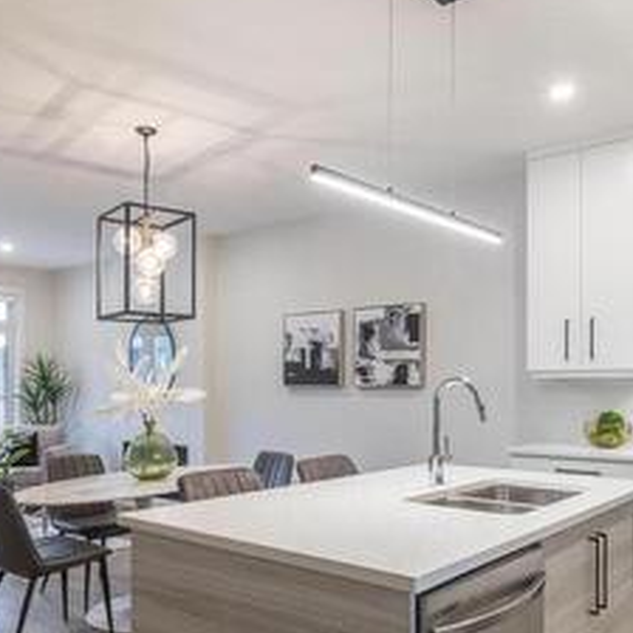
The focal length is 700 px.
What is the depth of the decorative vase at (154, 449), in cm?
384.6
